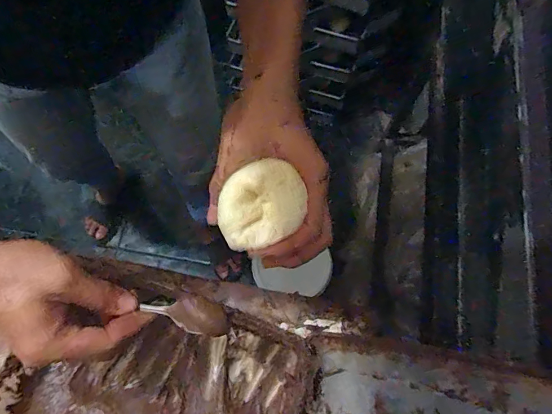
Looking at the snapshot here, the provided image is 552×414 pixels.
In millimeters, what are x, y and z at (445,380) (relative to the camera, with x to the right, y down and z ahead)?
(133, 137, 317)

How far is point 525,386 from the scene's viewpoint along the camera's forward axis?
277 millimetres

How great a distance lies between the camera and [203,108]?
1.895 feet

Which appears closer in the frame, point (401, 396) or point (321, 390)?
point (401, 396)

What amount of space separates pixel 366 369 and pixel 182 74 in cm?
44.7

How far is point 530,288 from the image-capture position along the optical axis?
14.39 inches

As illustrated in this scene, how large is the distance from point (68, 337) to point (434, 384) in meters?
0.283

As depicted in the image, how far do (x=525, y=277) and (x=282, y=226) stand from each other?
24.9 cm

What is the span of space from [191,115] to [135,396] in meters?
0.375

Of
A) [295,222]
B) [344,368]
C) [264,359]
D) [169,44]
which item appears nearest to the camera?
[295,222]

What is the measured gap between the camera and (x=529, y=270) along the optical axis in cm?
36.7

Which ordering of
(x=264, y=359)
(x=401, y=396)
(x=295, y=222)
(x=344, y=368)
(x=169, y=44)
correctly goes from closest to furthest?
(x=295, y=222)
(x=401, y=396)
(x=344, y=368)
(x=264, y=359)
(x=169, y=44)

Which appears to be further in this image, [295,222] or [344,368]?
[344,368]

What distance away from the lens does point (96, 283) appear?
0.293m

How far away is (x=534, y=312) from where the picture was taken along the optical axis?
1.199ft

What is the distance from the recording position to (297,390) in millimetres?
409

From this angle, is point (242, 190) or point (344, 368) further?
point (344, 368)

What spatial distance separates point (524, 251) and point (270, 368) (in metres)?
0.278

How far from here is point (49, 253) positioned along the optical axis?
27.7cm

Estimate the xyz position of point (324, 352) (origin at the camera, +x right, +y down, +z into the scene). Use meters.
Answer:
(0.049, 0.151, 0.410)

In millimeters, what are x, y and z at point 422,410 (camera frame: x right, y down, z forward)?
(116, 161, 319)

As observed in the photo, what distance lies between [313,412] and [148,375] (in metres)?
0.181

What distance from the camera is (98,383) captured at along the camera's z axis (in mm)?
415
